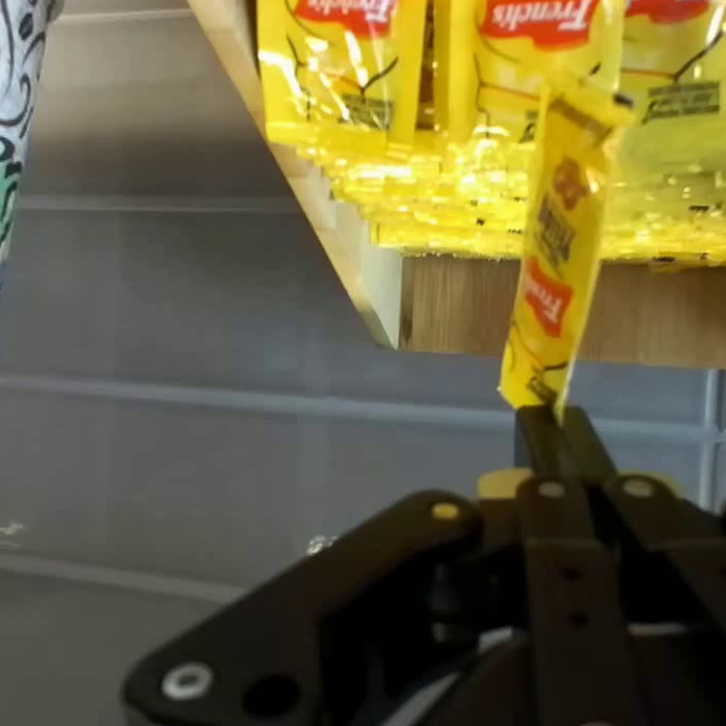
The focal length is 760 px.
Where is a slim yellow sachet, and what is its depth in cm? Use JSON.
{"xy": [683, 52], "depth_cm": 16.3}
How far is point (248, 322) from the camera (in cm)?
39.7
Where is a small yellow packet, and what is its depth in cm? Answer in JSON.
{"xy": [337, 23], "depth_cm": 17.3}
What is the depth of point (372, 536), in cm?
11.3
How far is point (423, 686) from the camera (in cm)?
11.4
